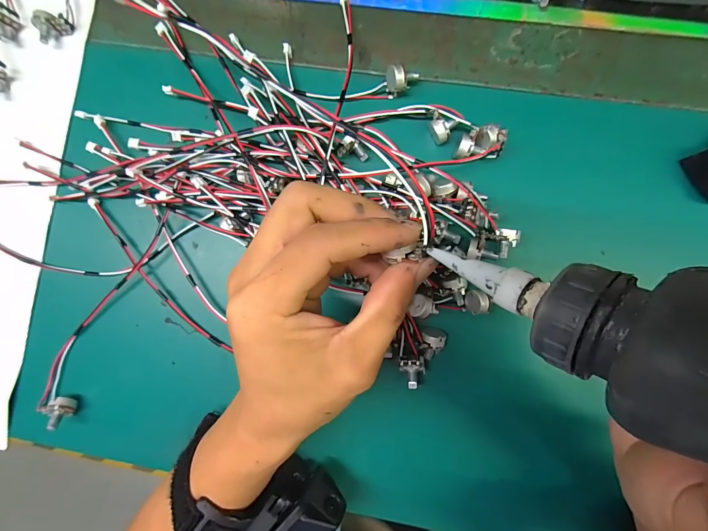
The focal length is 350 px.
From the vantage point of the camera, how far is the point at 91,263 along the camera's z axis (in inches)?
11.58

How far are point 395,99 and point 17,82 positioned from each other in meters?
0.293

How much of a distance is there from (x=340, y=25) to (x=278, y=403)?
251 millimetres

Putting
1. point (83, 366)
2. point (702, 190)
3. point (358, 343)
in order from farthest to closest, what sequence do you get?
point (83, 366), point (702, 190), point (358, 343)

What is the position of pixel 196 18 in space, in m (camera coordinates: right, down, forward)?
(-0.118, -0.185, 0.259)

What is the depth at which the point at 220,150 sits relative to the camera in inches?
9.26

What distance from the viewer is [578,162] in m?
0.241

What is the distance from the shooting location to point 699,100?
230 mm

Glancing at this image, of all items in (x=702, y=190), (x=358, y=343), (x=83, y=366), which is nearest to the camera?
(x=358, y=343)

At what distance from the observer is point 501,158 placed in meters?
0.247

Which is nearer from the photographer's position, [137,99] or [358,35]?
[358,35]

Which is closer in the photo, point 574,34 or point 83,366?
point 574,34

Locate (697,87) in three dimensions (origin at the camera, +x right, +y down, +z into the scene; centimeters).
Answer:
(22.8, -11.9, 23.0)

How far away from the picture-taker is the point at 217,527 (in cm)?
18.3

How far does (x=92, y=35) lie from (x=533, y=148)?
0.337 m

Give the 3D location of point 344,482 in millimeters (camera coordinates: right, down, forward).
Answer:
(-6, 153, 243)

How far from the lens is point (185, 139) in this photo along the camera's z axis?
257 millimetres

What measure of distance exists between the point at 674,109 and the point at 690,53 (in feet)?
0.136

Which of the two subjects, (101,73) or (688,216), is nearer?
(688,216)

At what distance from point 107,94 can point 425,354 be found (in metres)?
0.313

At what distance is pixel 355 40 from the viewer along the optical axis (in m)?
0.250

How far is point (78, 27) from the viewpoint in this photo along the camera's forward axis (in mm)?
265

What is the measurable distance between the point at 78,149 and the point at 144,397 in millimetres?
193
